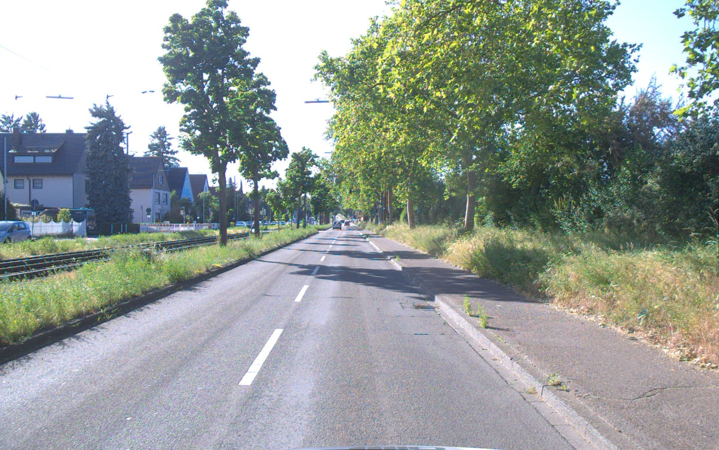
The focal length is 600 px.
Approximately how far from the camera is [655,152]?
21.8 m

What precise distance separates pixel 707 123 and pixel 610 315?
14.2 meters

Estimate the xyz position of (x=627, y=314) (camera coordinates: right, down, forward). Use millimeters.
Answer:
(3524, 1187, 8120)

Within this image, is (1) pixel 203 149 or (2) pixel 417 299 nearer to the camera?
(2) pixel 417 299

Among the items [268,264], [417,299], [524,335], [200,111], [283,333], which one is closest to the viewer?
[524,335]

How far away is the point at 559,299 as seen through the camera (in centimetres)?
1004

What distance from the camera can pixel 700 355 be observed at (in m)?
6.26

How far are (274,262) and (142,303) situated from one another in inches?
439

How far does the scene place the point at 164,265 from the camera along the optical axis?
14415 mm

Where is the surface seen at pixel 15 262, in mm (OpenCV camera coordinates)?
(-13340, 1489, 23061)

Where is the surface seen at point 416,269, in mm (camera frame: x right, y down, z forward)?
(1529, 1358, 18111)

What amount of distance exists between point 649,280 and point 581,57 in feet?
11.1

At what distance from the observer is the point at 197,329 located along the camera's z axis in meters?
8.62

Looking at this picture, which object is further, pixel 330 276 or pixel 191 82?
pixel 191 82

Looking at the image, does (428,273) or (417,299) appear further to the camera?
(428,273)

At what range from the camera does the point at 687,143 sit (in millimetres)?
19878

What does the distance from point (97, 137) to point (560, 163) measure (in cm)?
5616

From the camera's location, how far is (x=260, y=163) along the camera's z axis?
34.4 meters

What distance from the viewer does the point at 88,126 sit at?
66.7 meters

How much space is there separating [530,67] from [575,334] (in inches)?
195

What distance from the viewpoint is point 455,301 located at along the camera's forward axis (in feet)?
35.7

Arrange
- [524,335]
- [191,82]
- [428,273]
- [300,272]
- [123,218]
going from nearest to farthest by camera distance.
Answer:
1. [524,335]
2. [428,273]
3. [300,272]
4. [191,82]
5. [123,218]

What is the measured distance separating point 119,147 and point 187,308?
63.4 m
